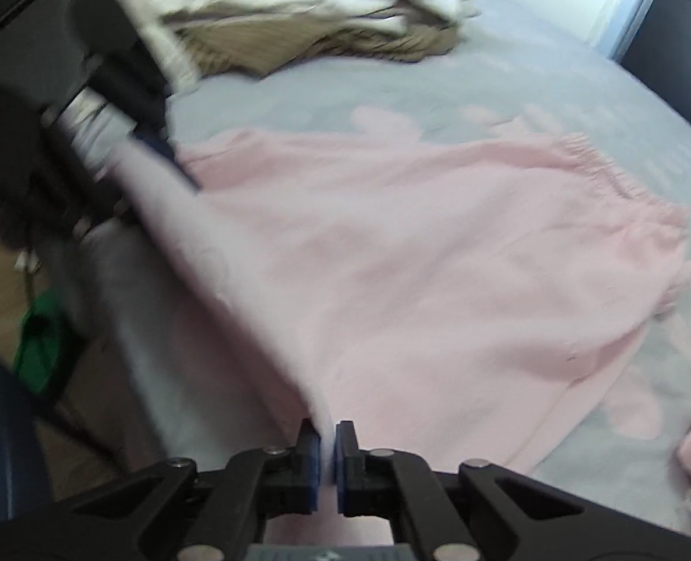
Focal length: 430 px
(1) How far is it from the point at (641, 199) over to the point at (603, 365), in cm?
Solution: 18.3
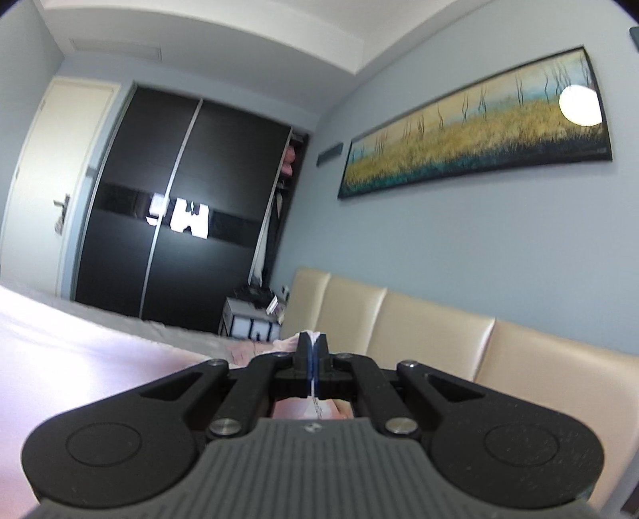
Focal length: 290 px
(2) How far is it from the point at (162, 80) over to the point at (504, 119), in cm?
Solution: 265.2
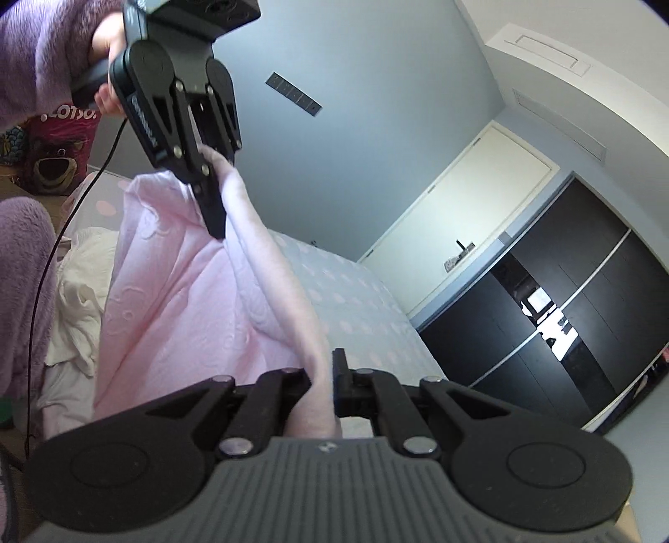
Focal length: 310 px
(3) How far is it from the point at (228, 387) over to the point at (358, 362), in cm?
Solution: 115.5
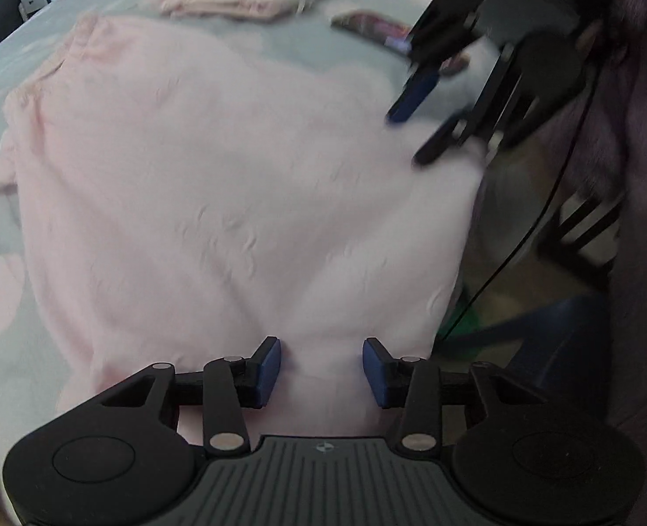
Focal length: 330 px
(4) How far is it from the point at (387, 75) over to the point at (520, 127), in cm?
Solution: 15.3
